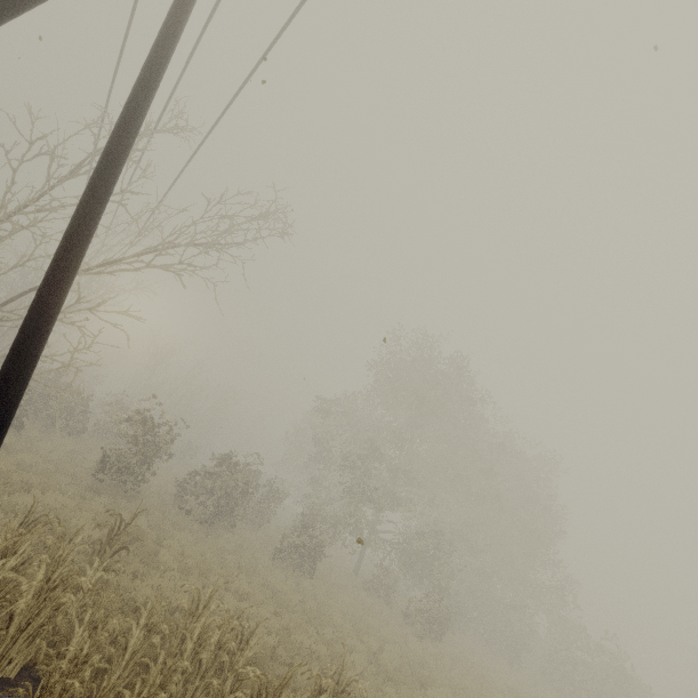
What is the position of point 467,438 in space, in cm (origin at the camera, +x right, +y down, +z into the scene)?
(888, 664, 2709)

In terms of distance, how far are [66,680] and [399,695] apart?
10586mm

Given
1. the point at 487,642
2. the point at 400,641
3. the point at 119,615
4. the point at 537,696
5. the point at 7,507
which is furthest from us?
the point at 487,642

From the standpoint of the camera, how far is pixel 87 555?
388 inches

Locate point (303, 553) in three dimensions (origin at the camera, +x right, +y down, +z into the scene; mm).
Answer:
(-2320, 10492, 18802)

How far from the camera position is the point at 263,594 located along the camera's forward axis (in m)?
13.1

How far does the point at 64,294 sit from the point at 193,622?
6563 mm

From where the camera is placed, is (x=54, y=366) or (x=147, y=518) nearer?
(x=147, y=518)

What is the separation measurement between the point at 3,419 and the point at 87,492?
41.8 ft

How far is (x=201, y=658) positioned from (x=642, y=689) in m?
30.8

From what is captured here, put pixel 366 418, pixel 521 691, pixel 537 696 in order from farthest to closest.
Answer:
1. pixel 366 418
2. pixel 537 696
3. pixel 521 691

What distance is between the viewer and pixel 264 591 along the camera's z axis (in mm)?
13506

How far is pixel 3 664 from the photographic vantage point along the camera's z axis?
201 inches

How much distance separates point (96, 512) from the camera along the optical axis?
12.6 meters

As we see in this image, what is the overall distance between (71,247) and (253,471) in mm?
21950

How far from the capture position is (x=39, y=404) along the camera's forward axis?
68.2 feet

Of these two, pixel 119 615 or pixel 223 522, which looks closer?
pixel 119 615

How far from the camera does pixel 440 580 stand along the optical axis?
20.8m

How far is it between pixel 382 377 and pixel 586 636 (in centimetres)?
2208

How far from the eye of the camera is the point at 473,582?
2583 cm

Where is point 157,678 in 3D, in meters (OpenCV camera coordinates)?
(-2.89, 4.97, 5.57)

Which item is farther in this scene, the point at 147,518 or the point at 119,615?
the point at 147,518

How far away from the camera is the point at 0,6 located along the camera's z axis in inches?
147
